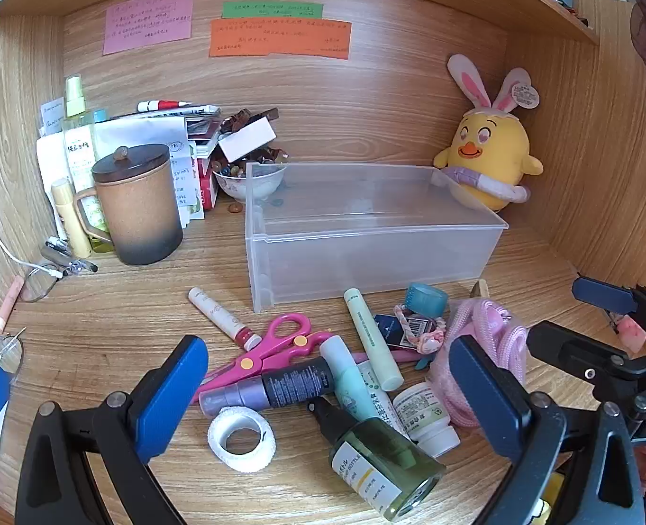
1. Which is the more distant of the surface at x=456, y=390 and the surface at x=382, y=131?
the surface at x=382, y=131
2. Let me know the depth of the surface at x=539, y=295. Report lengths in centimetres.
28.3cm
3. How far is the surface at x=380, y=85 from where the picture was taken? Report lengths in centimetres.
40.3cm
4. The surface at x=448, y=261 is less than 13cm from camera, true?
no
5. Next, the distance between the surface at x=382, y=131 and the surface at x=539, y=295. Report lengths in centimetres.
35.7cm
6. What is the depth value of the surface at x=535, y=408? Report lengths in centimetres.
5.6cm
7. So how far away from us is the surface at x=499, y=411 in this picture? Report lengths in centimetres.
6.4cm
